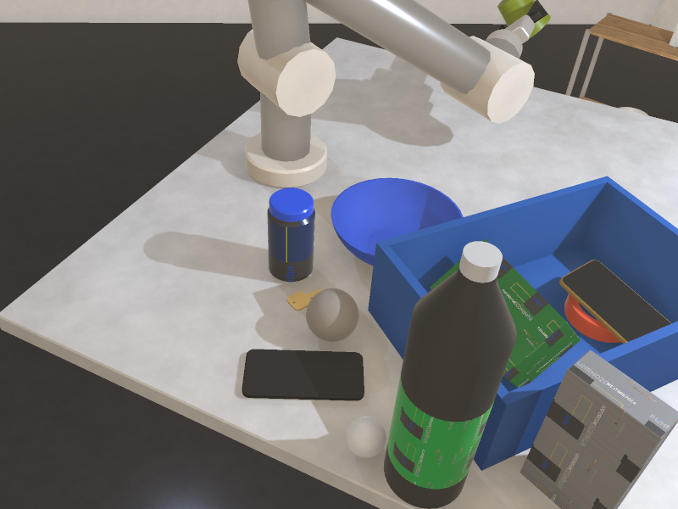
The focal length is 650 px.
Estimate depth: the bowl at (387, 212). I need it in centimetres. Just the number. 101.1
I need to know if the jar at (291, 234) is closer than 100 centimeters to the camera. yep
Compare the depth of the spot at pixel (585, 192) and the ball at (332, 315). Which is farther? spot at pixel (585, 192)
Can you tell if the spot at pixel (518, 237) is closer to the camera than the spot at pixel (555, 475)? nope
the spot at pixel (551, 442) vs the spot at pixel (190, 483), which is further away spot at pixel (190, 483)
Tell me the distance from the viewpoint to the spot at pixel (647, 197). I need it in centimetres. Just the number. 110.8
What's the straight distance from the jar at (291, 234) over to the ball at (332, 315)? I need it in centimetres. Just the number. 12.6
